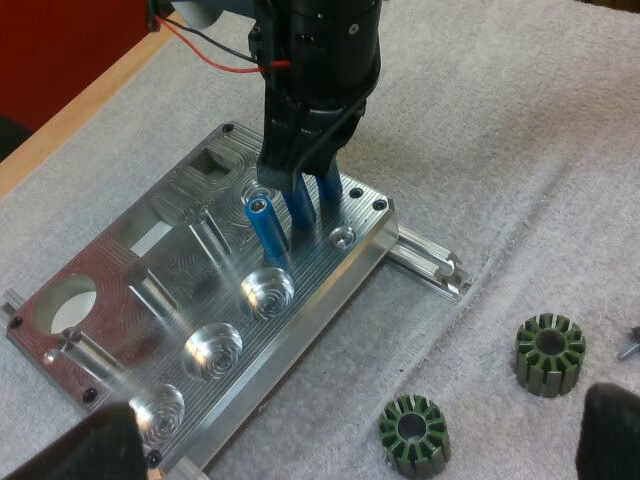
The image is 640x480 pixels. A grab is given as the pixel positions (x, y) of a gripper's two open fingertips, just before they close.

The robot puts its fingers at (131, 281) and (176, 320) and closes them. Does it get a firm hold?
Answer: Yes

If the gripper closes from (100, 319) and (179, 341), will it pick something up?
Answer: No

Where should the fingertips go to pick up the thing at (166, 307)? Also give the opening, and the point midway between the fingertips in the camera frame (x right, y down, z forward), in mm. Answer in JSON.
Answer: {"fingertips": [[132, 317], [180, 279]], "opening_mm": 39, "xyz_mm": [-116, 31, 403]}

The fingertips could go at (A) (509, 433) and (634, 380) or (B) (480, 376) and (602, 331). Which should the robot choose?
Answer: B

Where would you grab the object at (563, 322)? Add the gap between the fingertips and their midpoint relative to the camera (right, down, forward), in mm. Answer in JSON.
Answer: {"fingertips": [[497, 351], [598, 376]], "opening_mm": 61, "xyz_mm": [135, 71, 387]}

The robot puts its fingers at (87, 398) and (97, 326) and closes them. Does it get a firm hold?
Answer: Yes

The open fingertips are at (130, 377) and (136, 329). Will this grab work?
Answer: No

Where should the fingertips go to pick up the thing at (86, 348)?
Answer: [[72, 385], [116, 337]]

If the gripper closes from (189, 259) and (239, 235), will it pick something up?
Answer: Yes

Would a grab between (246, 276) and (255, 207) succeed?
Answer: No

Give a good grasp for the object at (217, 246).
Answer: [[188, 258], [237, 229]]

